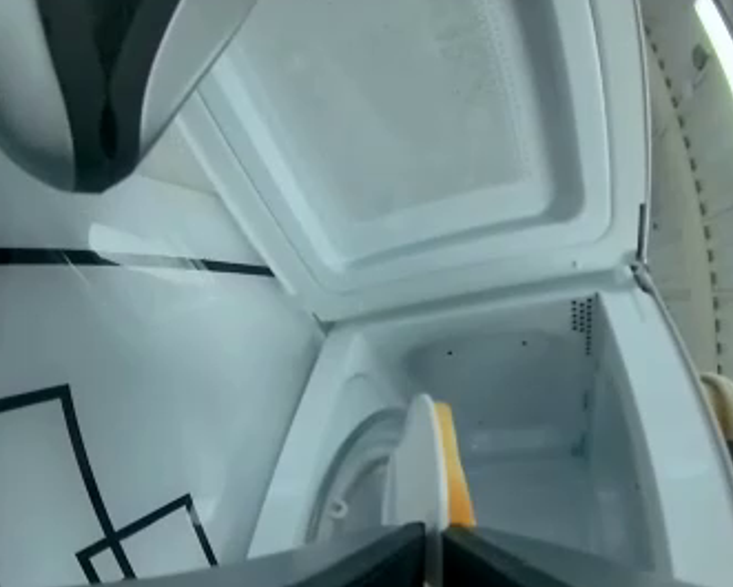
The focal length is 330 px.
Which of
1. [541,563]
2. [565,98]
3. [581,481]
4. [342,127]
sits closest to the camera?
[541,563]

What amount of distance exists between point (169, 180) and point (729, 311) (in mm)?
3422

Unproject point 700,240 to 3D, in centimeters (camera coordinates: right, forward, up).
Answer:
(292.3, 212.4, 64.3)

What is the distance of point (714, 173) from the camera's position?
1837 mm

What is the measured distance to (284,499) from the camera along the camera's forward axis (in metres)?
0.17

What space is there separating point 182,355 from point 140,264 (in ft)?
0.18

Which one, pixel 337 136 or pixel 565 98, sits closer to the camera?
pixel 565 98

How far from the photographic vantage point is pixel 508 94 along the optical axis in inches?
5.87

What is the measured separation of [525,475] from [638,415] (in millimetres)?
277

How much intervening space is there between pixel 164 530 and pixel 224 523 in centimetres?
3.9

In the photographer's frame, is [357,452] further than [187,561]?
Yes

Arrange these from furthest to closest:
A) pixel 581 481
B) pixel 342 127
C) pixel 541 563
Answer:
pixel 581 481 → pixel 342 127 → pixel 541 563

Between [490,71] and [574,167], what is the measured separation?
0.06 metres

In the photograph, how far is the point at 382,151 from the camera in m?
0.19

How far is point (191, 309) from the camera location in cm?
20.0

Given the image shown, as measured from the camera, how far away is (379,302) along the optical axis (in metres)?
0.25

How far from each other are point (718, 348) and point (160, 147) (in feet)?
11.92

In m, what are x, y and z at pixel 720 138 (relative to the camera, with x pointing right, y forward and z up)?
(2.611, 1.664, 1.399)

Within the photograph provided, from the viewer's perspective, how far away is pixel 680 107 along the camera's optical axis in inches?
82.63

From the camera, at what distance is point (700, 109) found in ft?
5.98

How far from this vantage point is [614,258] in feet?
0.55

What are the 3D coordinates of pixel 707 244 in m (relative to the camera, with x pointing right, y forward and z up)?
(2.918, 2.044, 0.595)

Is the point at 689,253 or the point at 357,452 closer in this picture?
the point at 357,452
